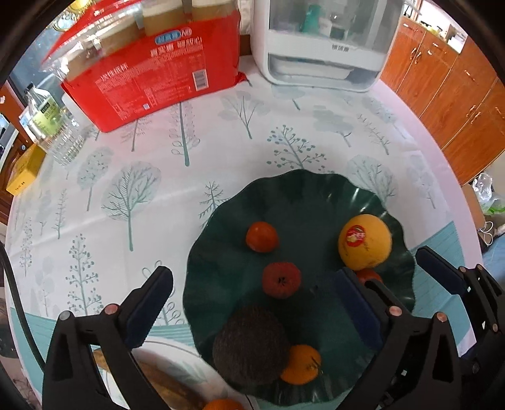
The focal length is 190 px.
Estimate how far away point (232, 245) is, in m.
0.182
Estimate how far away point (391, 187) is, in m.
0.222
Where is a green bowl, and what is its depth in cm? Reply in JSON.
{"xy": [303, 192], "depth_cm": 19.9}
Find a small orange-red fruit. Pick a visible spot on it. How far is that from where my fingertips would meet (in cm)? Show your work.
Where the fingertips would meet: pixel (250, 264), depth ≈ 13.1 cm
Small orange-red fruit: pixel (262, 237), depth ≈ 17.2 cm
Forward = object depth − fingertip depth = 17.2 − 13.1 = 4.1 cm
Right of the fingertips ≈ 1.0 cm
Down from the fingertips ≈ -1.4 cm
Distance = √(forward² + right² + down²) = √(4.1² + 1.0² + (-1.4)²) = 4.4 cm
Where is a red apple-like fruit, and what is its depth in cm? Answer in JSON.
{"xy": [281, 279], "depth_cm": 15.2}
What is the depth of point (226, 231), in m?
0.182
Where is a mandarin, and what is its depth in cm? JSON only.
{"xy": [301, 363], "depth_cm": 12.1}
